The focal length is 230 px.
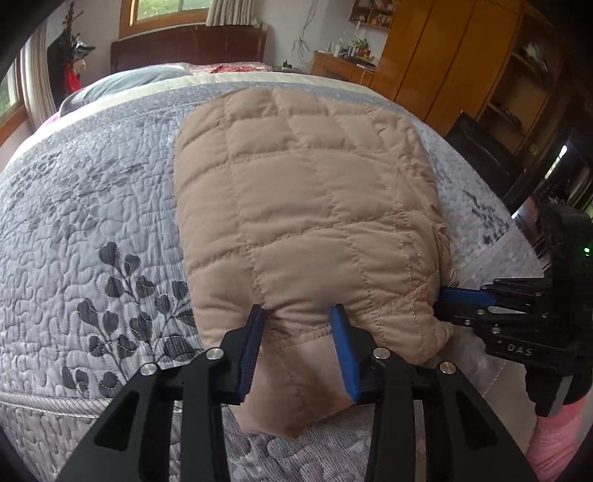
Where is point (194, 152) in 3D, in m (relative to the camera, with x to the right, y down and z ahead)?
(-0.082, -0.081, 0.159)

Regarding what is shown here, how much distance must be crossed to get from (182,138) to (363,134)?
0.16 metres

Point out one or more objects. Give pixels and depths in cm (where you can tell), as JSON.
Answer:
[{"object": "dark headboard", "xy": [189, 45]}, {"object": "tan quilted jacket", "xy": [307, 207], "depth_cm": 13.2}, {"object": "wooden wardrobe", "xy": [456, 59]}, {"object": "grey floral bedspread", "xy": [92, 230]}]

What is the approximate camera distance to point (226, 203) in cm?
13.5

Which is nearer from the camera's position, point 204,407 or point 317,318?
point 204,407

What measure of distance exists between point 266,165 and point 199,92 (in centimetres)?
43.3

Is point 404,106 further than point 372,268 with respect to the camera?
Yes

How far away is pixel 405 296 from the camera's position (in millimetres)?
127

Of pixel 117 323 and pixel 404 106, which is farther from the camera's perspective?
pixel 404 106

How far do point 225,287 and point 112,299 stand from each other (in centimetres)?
11.3

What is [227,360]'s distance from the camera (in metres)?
0.07

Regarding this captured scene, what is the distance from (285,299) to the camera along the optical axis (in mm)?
116

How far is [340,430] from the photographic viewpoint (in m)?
0.12

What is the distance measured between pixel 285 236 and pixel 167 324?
10.9cm

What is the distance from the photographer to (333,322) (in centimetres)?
10.5

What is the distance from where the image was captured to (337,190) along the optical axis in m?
0.14

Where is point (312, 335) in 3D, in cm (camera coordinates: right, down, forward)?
(0.9, 4.3, 11.3)

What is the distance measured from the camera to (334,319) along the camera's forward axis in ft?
0.34
